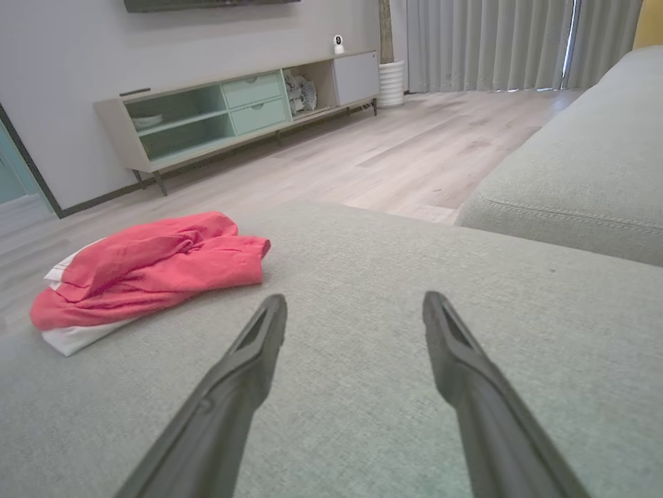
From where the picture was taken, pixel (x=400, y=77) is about 3.170 metres away.
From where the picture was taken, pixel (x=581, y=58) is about 2.743 metres away.
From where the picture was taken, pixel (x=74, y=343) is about 0.264 metres away.
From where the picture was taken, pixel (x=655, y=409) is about 0.132 metres away.
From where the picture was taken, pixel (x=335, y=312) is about 0.237 metres away.
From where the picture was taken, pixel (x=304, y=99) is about 2.699 metres away.
